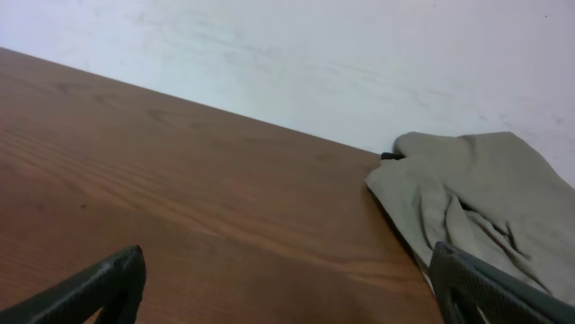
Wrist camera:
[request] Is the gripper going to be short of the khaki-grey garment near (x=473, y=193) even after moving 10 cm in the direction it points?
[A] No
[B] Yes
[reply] [B]
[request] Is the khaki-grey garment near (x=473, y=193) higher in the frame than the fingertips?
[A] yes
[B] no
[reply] [A]
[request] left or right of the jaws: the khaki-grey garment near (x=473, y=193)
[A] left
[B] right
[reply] [B]
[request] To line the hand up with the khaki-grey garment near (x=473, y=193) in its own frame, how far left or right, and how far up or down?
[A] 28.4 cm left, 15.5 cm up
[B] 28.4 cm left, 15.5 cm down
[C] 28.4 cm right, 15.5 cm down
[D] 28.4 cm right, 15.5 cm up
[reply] [C]
